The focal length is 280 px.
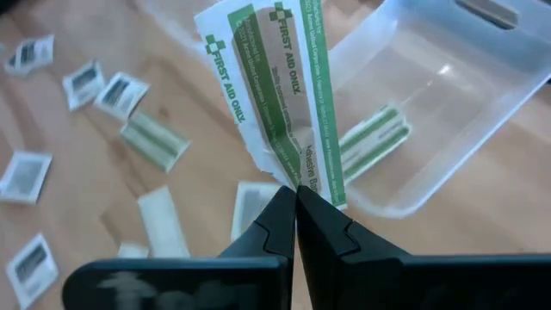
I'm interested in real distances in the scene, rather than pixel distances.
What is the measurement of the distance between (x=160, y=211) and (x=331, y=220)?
25.3 cm

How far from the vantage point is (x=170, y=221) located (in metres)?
0.28

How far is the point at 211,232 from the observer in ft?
0.89

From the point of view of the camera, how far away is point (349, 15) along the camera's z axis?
32.4 centimetres

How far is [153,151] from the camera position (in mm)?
313

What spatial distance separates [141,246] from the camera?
11.00 inches

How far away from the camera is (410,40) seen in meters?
0.30

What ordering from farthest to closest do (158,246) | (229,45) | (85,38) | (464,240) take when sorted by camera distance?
1. (85,38)
2. (158,246)
3. (464,240)
4. (229,45)

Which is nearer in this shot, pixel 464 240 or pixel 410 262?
pixel 410 262

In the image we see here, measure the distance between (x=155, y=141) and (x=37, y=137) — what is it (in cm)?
16.8

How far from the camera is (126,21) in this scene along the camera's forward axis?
0.39 m

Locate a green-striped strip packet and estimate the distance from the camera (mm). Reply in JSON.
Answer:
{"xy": [277, 95], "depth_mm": 99}

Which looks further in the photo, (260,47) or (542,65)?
(542,65)

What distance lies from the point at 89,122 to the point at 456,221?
1.343 ft

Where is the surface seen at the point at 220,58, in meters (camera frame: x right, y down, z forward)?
(-0.017, -0.031, 0.091)

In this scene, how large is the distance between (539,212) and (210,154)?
29.7 cm

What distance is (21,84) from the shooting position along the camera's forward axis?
15.24 inches

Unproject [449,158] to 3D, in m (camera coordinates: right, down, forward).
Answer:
(0.159, 0.005, 0.251)
